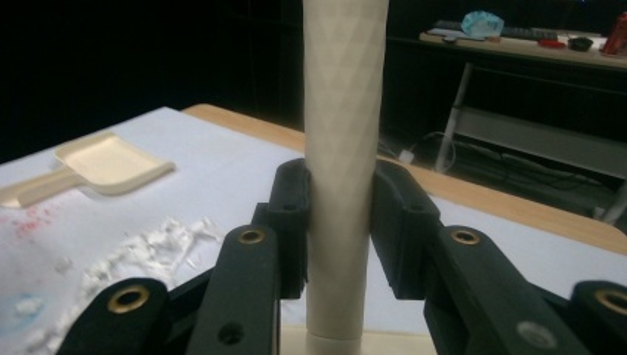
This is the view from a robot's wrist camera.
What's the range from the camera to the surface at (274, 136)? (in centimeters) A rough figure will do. About 60 cm.
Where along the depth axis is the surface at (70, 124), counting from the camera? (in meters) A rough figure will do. Depth: 1.10 m.
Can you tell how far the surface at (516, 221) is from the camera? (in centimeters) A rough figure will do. It's roughly 42 cm from the lens.
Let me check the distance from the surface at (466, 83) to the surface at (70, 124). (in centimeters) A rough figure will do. I get 161 cm.
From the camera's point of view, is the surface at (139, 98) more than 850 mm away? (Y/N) Y.
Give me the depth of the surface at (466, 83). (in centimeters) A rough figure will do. Depth: 147 cm.
